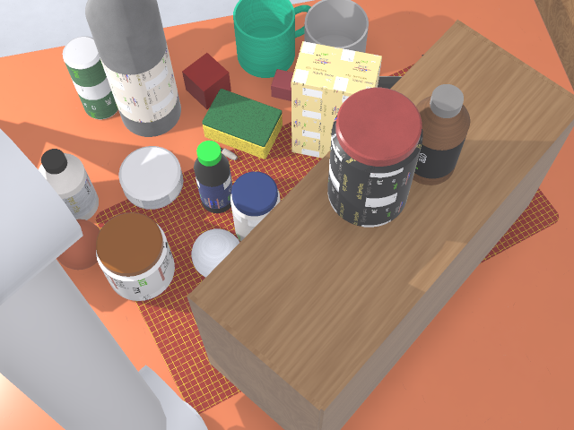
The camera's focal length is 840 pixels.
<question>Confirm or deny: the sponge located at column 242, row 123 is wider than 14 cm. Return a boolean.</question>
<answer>False</answer>
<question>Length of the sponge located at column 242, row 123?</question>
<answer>Roughly 10.3 cm</answer>
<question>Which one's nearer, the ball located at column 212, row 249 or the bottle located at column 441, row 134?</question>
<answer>The bottle</answer>
